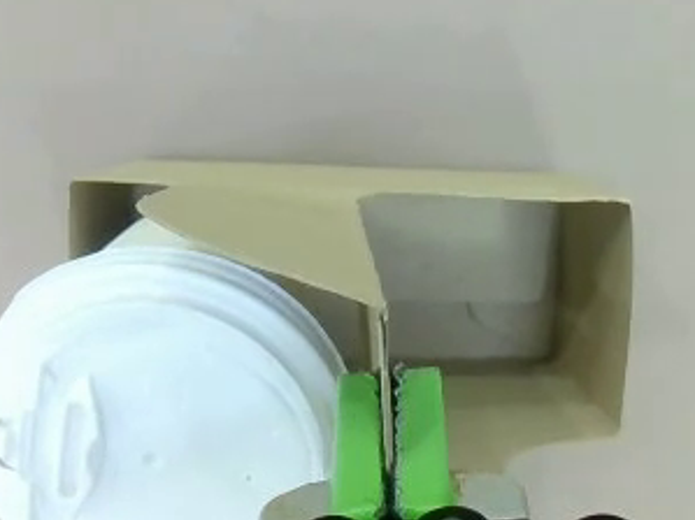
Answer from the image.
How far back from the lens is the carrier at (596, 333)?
around 33.2 cm
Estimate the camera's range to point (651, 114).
around 34.8 cm
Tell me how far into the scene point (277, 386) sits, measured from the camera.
around 18.4 cm
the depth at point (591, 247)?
around 33.3 cm
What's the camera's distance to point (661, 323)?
around 36.4 cm
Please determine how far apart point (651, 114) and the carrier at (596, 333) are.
around 10.0 cm
